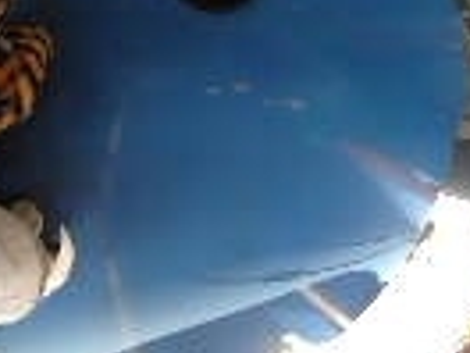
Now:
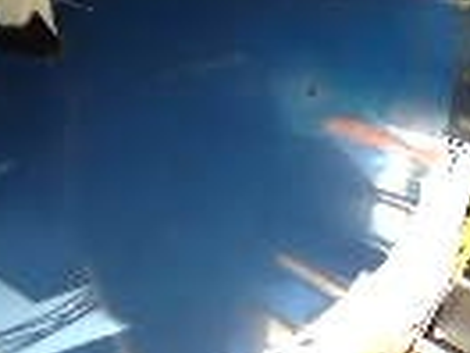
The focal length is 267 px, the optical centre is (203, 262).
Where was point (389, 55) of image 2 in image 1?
[323, 213]
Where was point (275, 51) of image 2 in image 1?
[189, 261]
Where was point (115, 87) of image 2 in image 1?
[92, 299]
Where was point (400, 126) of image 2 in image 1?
[335, 260]
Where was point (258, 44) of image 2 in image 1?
[175, 261]
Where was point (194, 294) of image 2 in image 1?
out of view
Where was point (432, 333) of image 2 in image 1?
out of view
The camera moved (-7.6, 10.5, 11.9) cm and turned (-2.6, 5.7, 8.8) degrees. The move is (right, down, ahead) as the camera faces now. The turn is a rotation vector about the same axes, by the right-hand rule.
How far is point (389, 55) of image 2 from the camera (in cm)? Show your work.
Same point in image 1: (323, 213)
Lens distortion: too large to triangulate
Depth by eye ≈ 17.2 cm
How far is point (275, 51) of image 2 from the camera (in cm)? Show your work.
Same point in image 1: (189, 261)
Lens distortion: too large to triangulate
Depth by eye ≈ 11.7 cm
